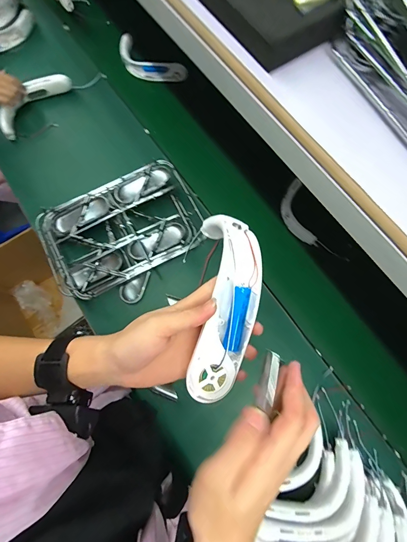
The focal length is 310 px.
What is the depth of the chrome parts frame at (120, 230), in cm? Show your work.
Endpoints: (48, 261), (194, 195)
Real size ≈ 37.6 cm
Size in the image = √((194 - 48)² + (261 - 195)²) = 160 px
Distance from the camera = focal length × real size / size in the image = 310 × 37.6 / 160 = 72.8 cm
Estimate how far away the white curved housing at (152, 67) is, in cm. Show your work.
Endpoints: (119, 41), (185, 80)
Real size ≈ 22.2 cm
Size in the image = √((185 - 119)² + (80 - 41)²) = 77 px
Distance from the camera = focal length × real size / size in the image = 310 × 22.2 / 77 = 89.4 cm
